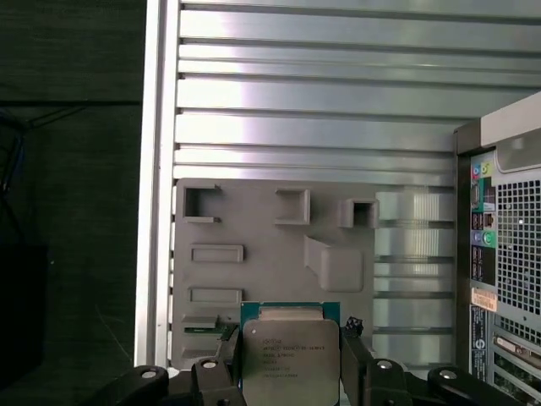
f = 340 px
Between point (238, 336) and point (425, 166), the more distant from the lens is point (425, 166).
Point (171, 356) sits 36.1 centimeters from the camera.
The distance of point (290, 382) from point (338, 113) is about 30.2 centimeters.
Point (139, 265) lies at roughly 36.8 centimeters from the camera.
